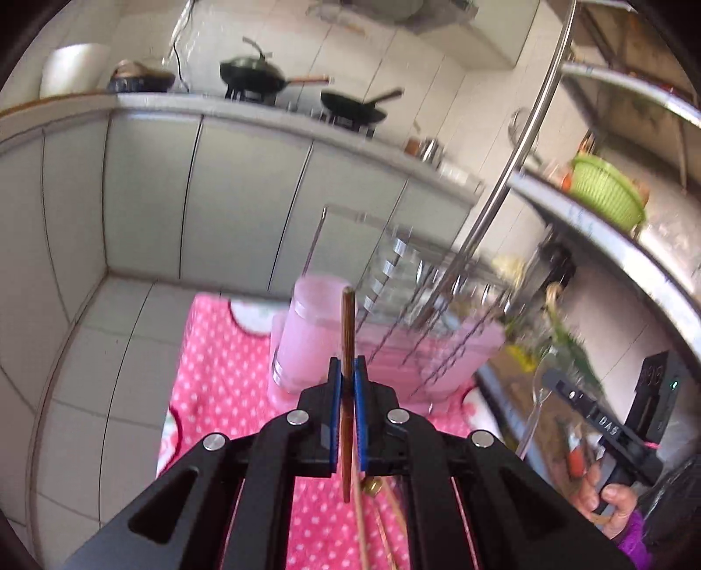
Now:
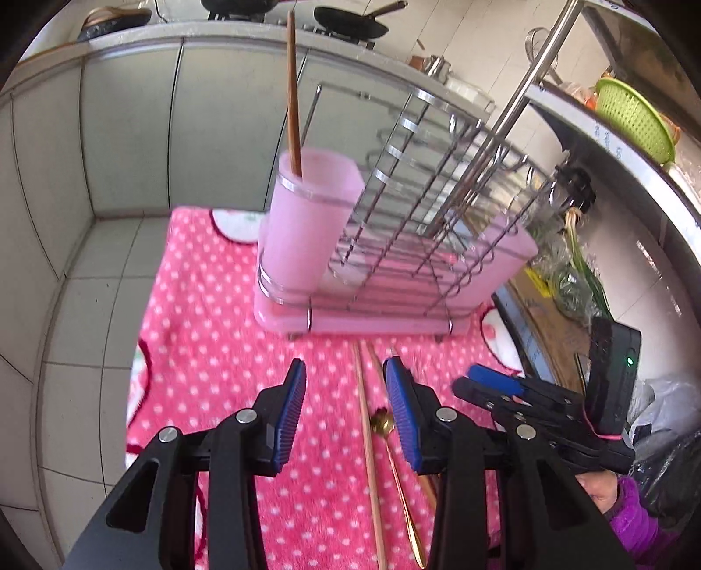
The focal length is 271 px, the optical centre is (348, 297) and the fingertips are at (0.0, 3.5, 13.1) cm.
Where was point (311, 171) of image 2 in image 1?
[317, 296]
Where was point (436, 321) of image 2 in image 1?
[418, 404]
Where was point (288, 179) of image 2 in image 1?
[300, 301]
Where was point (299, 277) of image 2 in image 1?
[305, 374]
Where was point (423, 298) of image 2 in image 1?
[408, 385]
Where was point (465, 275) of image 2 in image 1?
[441, 367]
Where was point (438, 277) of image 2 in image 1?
[420, 368]
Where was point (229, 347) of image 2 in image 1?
[247, 422]
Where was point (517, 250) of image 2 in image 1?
[485, 344]
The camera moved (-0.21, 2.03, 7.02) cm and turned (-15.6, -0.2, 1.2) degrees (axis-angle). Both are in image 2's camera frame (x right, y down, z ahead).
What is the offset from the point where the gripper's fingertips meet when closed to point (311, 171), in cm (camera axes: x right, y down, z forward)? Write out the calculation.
Match in image 1: (317, 296)
Lens distortion: too large to triangulate
Depth ~ 17.1 cm
Right of the camera ~ -2.5 cm
Down from the camera ~ -8.7 cm
Offset = (right, down, depth) - fingertips = (-2.5, -8.7, 17.1) - (0.0, 3.5, 13.1) = (-2.5, -12.2, 4.0) cm
Between the fingers? no
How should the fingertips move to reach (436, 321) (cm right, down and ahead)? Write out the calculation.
Match in image 1: (418, 404)
Lens distortion: too large to triangulate
Depth ~ 30.8 cm
Right of the camera ~ 10.5 cm
Down from the camera ~ 2.8 cm
Offset = (right, down, depth) - fingertips = (10.5, 2.8, 30.8) - (0.0, 3.5, 13.1) = (10.5, -0.7, 17.7) cm
Between the fingers? no
